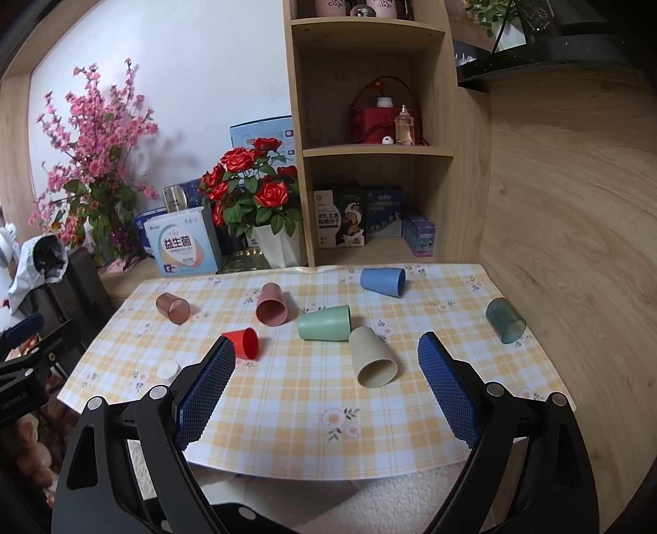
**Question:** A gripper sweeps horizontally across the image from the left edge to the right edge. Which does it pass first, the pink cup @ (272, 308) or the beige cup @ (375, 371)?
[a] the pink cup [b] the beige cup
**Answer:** [a] the pink cup

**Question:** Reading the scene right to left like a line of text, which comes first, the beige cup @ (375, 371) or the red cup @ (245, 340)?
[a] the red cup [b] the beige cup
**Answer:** [b] the beige cup

